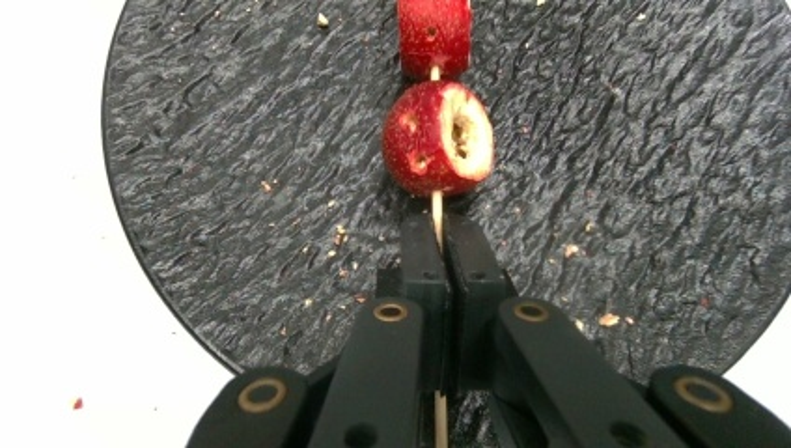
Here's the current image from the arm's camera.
With the gripper at the image centre, which of its sides is less likely to bump the round black slate plate at (633, 90), right or left?
Left
If the image were mirrored left to right before planning, on which side, right or left, would the round black slate plate at (633, 90) appear?
Left
